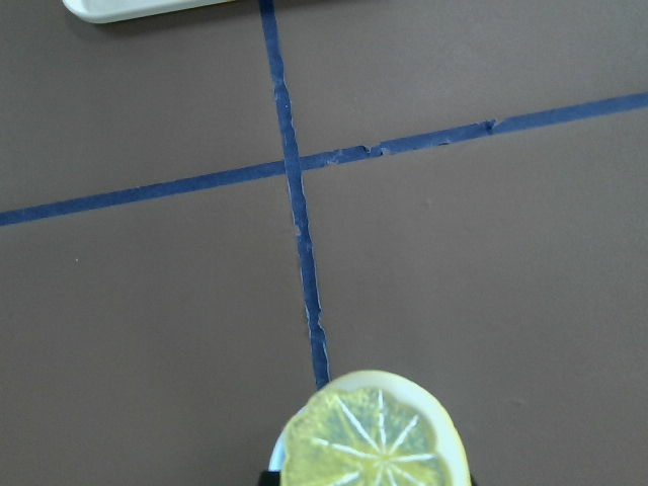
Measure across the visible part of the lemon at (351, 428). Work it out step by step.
Actual size ≈ 5.3 cm
Edges: (286, 428), (454, 428)
Size in pixels = 454 − 286 = 168 px
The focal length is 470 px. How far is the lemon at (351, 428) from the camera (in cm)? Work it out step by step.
Distance = focal length × actual size / size in pixels = 470 × 5.3 / 168 = 14.8 cm
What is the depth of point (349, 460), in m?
0.14
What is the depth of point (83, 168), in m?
0.32
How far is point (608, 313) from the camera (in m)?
0.27
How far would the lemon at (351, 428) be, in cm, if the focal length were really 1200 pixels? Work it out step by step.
Distance = focal length × actual size / size in pixels = 1200 × 5.3 / 168 = 37.9 cm
